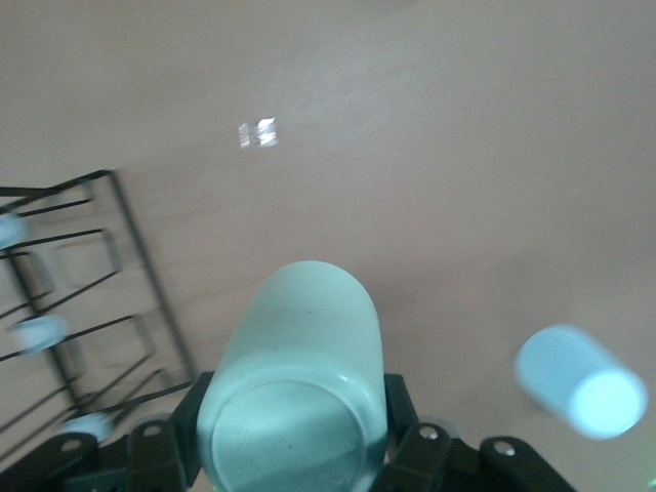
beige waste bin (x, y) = Not in the image
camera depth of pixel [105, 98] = 37.5 centimetres
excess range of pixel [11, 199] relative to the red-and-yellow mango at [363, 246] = No red-and-yellow mango in this image
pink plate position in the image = Pink plate not visible
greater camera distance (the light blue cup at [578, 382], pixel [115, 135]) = Pixel [115, 135]
